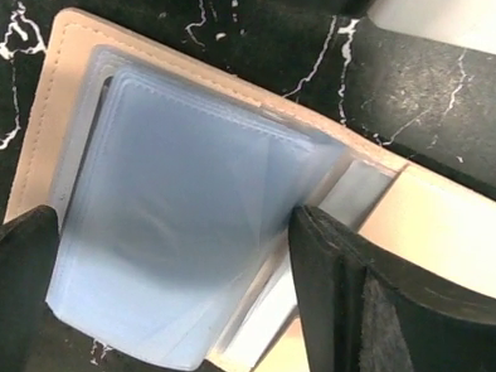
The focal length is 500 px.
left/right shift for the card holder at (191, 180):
0.006 m to the right.
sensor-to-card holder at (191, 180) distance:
0.137 m.
